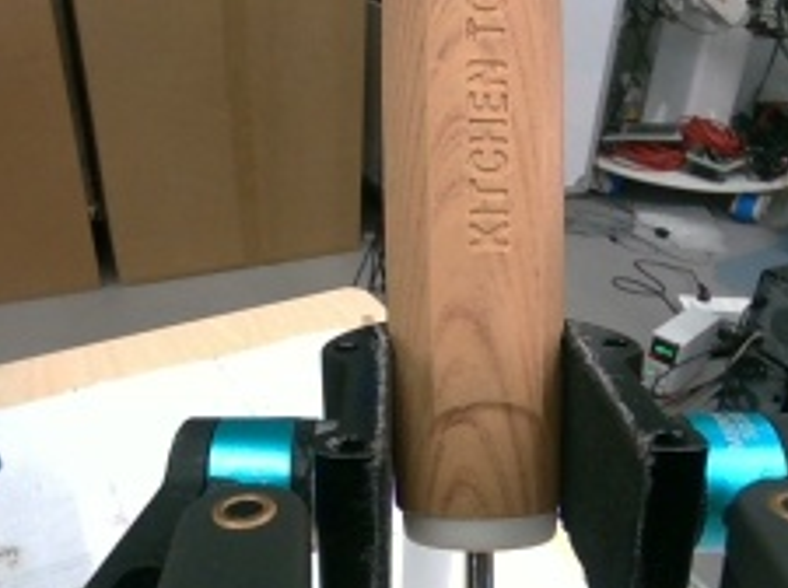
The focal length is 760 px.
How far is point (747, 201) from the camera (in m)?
2.750
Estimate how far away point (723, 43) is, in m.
2.775
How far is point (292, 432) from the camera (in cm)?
8.4
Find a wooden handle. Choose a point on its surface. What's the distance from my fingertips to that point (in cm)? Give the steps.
Where the fingertips would meet: at (454, 404), depth: about 11.2 cm
Wooden handle: at (471, 57), depth: about 9.2 cm
Forward = object depth - fingertip depth = 9.2 - 11.2 = -2.0 cm
Right of the fingertips: about 0.0 cm
Down from the fingertips: about -4.3 cm
Distance = sqrt(forward^2 + right^2 + down^2) = sqrt((-2.0)^2 + 0.0^2 + (-4.3)^2) = 4.7 cm
